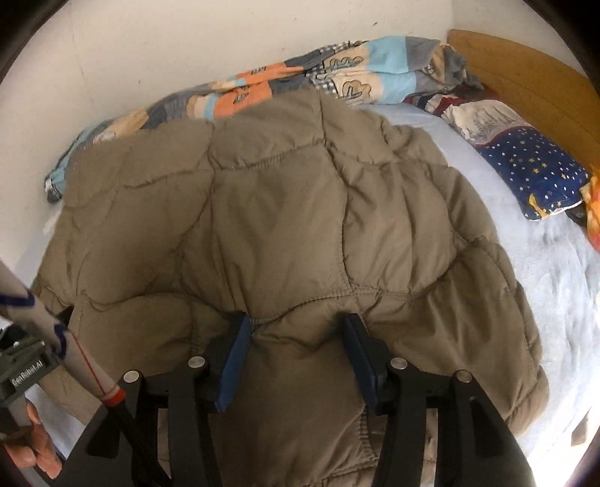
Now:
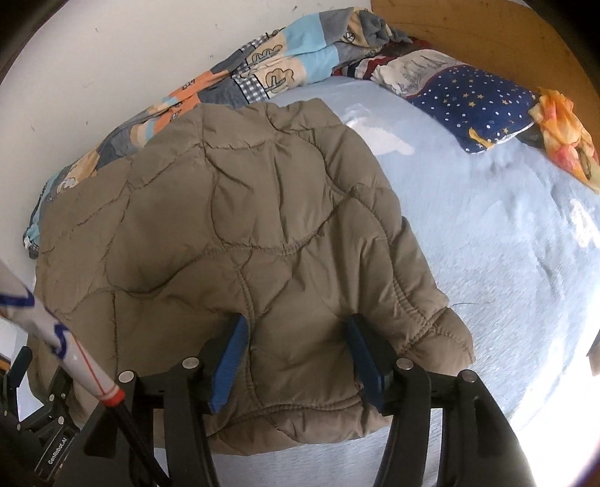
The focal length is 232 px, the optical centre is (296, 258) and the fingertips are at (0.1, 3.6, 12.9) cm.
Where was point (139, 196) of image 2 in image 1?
[234, 181]
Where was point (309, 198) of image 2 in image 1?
[440, 240]
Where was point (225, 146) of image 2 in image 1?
[352, 154]
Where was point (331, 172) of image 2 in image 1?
[453, 217]
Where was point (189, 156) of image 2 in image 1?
[312, 152]
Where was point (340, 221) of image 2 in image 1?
[471, 269]
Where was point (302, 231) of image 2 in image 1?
[430, 275]
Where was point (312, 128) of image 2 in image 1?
[426, 161]
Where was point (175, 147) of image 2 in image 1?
[290, 134]
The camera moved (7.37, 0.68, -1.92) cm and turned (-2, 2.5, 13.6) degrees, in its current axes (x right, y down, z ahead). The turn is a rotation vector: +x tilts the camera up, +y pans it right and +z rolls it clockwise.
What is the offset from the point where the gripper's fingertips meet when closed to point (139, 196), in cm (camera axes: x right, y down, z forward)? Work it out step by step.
Same point in image 1: (234, 181)
Lens distortion: too large to triangulate
Depth by eye ~ 15.9 cm
Right of the camera ~ -13.4 cm
Down from the camera ~ -5.3 cm
From the fingertips = (right, down, depth) - fingertips = (-13.4, -5.3, 15.9) - (0.1, 3.6, 12.9) = (-13.5, -8.9, 3.0) cm
Is that point where the fingertips would close? no
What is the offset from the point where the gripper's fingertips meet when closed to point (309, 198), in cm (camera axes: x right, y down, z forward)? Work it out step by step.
Same point in image 1: (440, 240)
Lens distortion: too large to triangulate
Depth by eye ~ 14.2 cm
Right of the camera = (x - centre x) * depth / focal length = (309 - 296) * 14.2 / 232 = 0.8 cm
Down from the camera = (y - centre y) * depth / focal length = (198 - 258) * 14.2 / 232 = -3.7 cm
From the fingertips = (right, down, depth) - fingertips = (0.8, -3.7, 14.2) - (0.1, 3.6, 12.9) = (0.7, -7.3, 1.3) cm
Is that point where the fingertips would close? no
